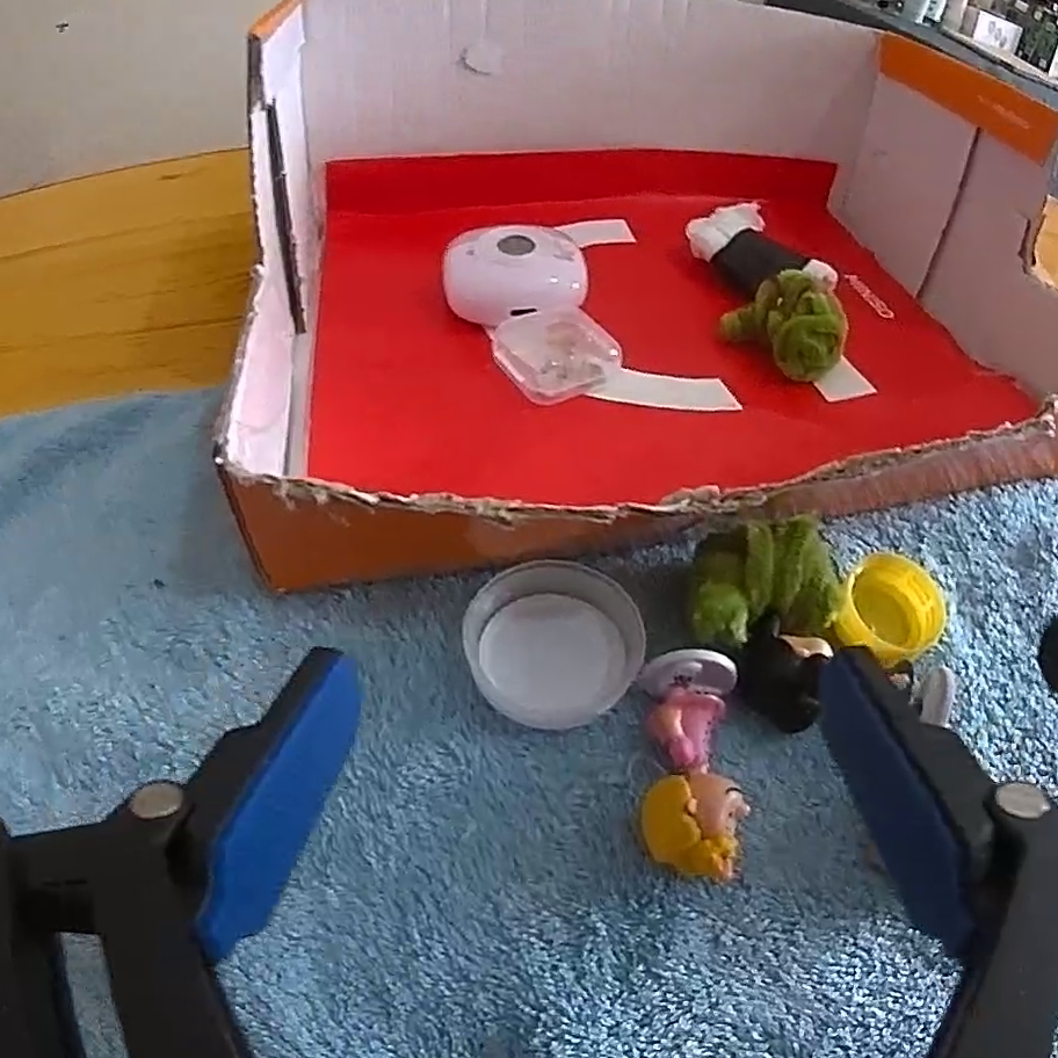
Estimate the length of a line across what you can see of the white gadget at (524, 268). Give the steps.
Actual span ≈ 5.1 cm
Edges: (443, 287), (583, 256)
Apparent span = √((583 − 443)² + (287 − 256)²) = 143 px
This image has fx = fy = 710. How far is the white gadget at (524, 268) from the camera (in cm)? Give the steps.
Depth = focal length × actual span ÷ apparent span = 710 × 5.1 ÷ 143 = 25.3 cm
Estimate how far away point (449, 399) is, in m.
0.217
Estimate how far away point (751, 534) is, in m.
0.164
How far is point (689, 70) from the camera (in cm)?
29.2
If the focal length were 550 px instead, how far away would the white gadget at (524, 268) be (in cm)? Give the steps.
Depth = focal length × actual span ÷ apparent span = 550 × 5.1 ÷ 143 = 19.6 cm
